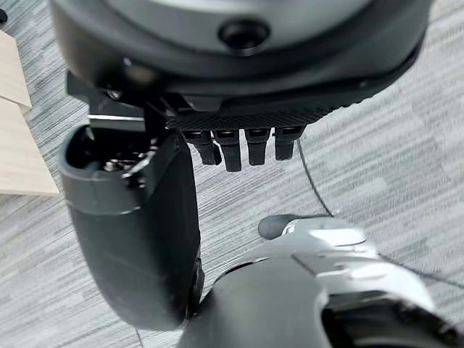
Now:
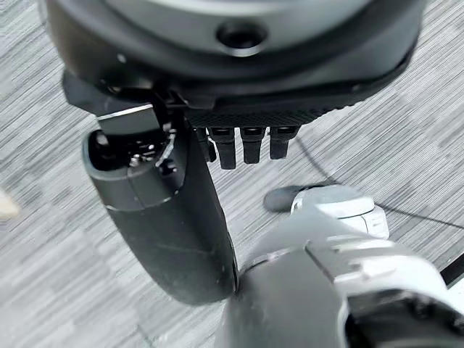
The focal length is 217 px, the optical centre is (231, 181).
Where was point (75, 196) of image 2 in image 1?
hidden
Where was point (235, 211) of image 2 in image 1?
[231, 229]
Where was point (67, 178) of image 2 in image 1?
hidden
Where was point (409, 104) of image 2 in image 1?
[442, 148]
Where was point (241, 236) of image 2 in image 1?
[233, 254]
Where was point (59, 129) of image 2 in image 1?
hidden
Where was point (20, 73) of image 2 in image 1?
hidden
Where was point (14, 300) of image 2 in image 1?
[44, 265]
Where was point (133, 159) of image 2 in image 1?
moved
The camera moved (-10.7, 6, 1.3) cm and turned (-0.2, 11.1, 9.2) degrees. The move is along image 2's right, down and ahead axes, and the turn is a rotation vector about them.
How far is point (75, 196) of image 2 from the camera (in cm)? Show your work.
Match in image 1: hidden, so can't triangulate
Depth ≈ 59.6 cm
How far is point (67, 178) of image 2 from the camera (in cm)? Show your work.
Match in image 1: hidden, so can't triangulate
Depth ≈ 59.7 cm
